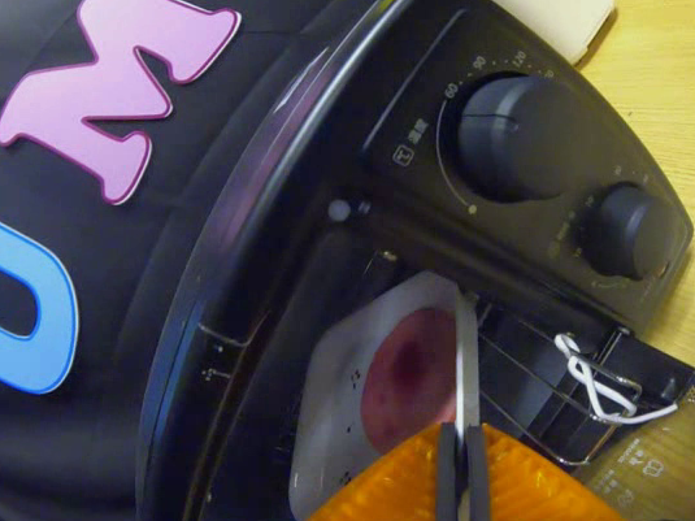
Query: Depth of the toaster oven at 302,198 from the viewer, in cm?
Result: Roughly 9.2 cm.
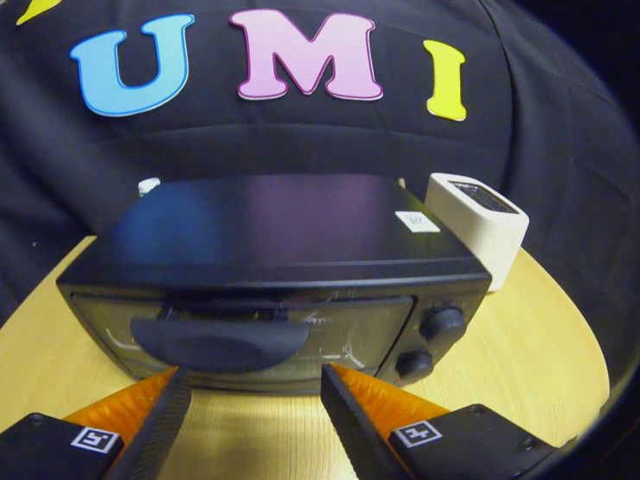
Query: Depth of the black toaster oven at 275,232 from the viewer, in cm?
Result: Roughly 21.6 cm.
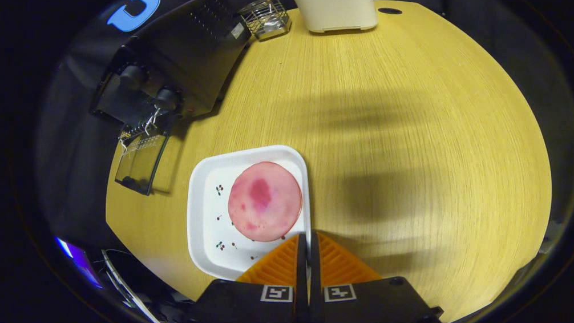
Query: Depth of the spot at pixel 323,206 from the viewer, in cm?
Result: Roughly 16.0 cm.
